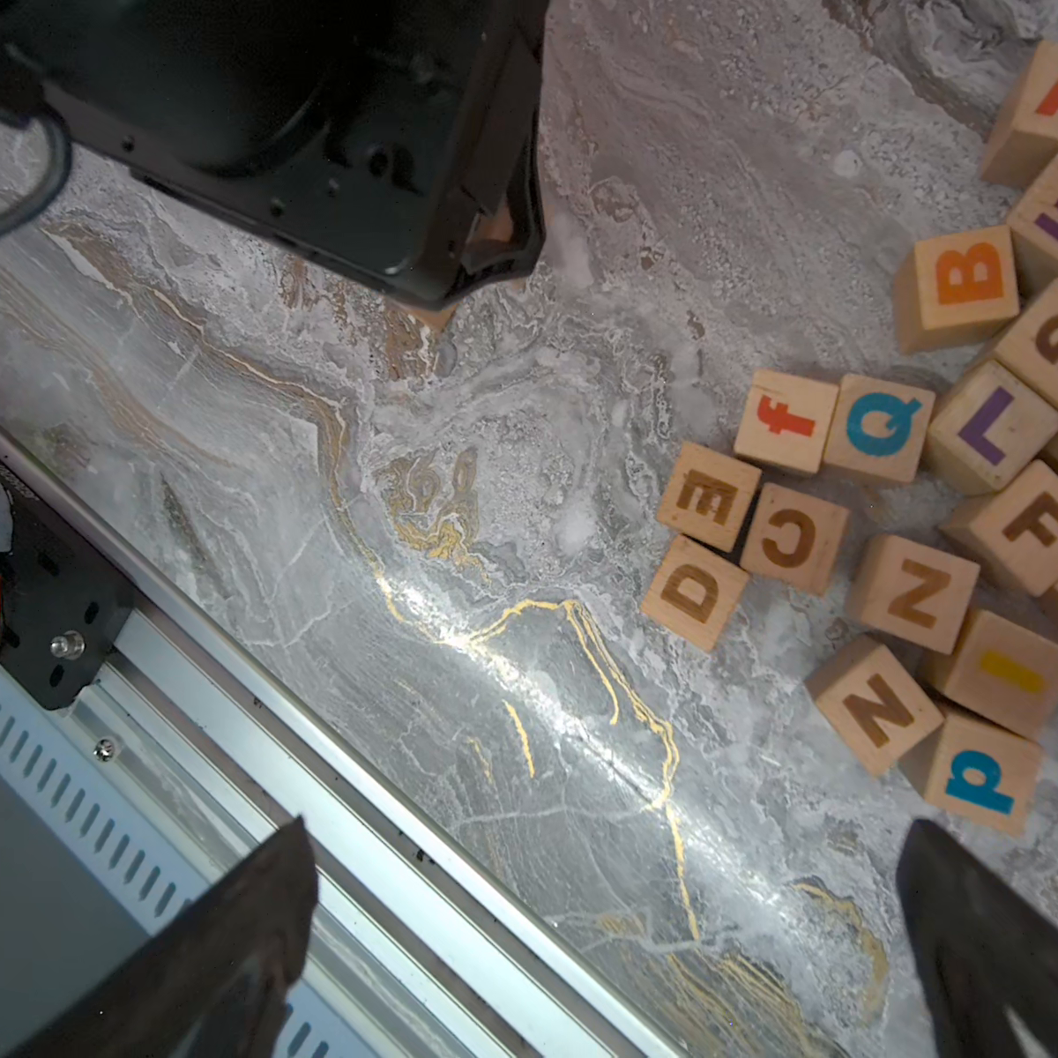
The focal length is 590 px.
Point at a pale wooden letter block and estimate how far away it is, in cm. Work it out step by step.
Location: (882, 714)
Edge pixels: (837, 732), (907, 673)
Span in the image = √((907 − 837)² + (732 − 673)²) = 92 px
Real span ≈ 2.9 cm
Depth = focal length × real span / span in the image = 590 × 2.9 / 92 = 18.6 cm
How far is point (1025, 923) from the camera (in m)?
0.070
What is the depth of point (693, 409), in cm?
24.4
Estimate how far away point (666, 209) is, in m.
0.249
